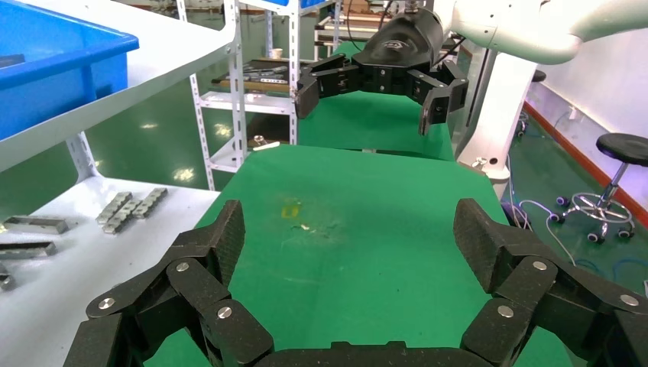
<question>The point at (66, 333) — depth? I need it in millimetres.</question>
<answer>~510 millimetres</answer>
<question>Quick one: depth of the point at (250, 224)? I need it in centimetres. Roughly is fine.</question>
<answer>~61 centimetres</answer>
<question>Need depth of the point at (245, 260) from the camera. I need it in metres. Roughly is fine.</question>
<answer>~0.53 metres</answer>
